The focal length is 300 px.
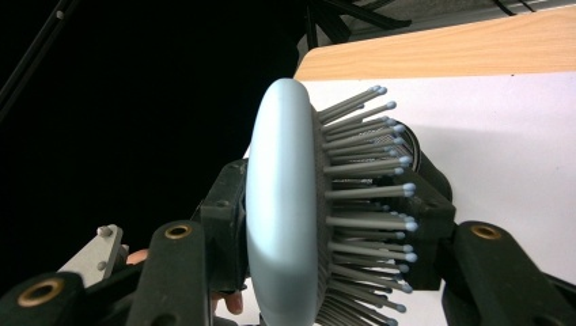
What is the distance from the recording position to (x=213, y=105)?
49.92 inches

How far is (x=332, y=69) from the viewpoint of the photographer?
1.812 ft

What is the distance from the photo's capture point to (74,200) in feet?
3.098

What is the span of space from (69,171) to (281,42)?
3.582ft

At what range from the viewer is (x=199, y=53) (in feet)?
3.885

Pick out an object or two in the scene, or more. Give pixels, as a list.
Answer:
- grey bristles [366,193]

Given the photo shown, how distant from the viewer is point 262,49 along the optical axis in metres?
1.427

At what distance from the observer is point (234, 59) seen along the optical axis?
51.62 inches

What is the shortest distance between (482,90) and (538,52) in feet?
0.236

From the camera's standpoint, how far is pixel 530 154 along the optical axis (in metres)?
0.265

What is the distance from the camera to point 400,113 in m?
0.382

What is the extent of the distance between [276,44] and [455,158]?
4.391 ft

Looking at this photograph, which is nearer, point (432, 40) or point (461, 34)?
point (461, 34)

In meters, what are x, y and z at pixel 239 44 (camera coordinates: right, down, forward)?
(-0.213, -0.530, 1.322)

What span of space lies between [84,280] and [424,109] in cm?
36.3

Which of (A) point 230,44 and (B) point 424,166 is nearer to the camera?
(B) point 424,166

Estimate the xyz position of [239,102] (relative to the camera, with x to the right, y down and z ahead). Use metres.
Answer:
(-0.220, -0.276, 1.366)

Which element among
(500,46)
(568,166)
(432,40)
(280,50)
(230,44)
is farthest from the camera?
(280,50)
